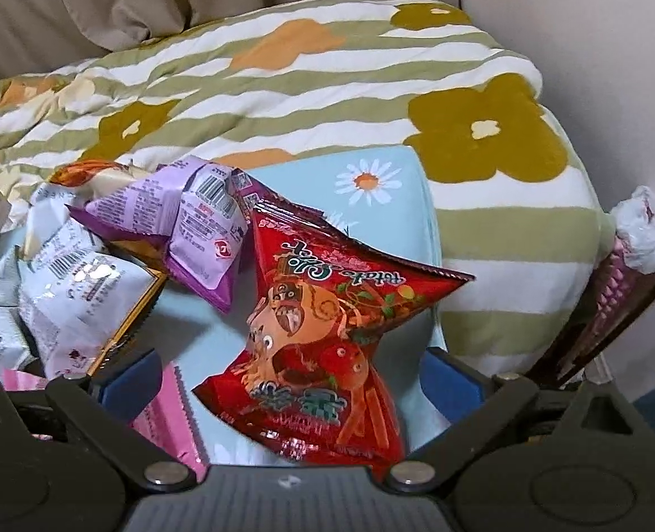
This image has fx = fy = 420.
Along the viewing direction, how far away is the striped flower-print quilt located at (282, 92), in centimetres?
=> 76.0
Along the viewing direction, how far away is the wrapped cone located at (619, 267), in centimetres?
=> 61.1
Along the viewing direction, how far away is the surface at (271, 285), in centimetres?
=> 17.6
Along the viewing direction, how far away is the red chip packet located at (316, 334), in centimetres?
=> 16.4
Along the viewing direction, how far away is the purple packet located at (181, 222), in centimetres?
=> 22.6
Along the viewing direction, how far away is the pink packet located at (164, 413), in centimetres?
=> 21.8
